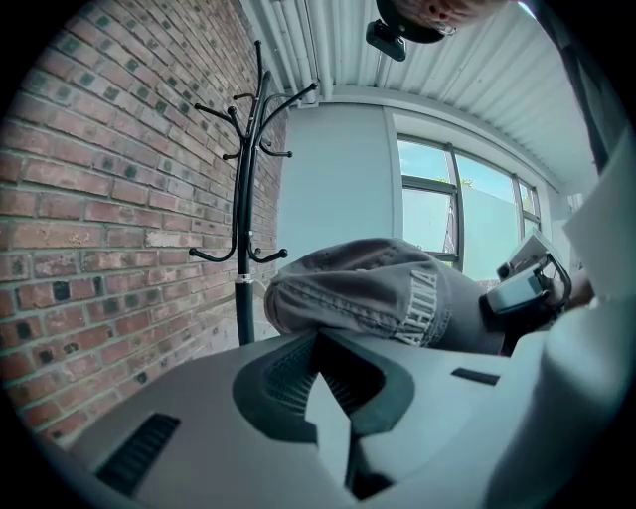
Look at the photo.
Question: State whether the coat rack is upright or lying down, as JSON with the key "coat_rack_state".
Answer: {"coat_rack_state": "upright"}

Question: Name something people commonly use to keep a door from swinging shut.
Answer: People commonly use a doorstop to keep a door from swinging shut.

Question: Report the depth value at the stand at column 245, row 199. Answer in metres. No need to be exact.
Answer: 0.36

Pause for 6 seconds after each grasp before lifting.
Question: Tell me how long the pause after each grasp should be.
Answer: The pause after each grasp should be 6 seconds.

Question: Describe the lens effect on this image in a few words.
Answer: Strong fisheye distortion, dark corners

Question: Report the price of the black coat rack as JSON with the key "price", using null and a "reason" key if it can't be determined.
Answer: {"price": null, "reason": "The price can't be told from the photo."}

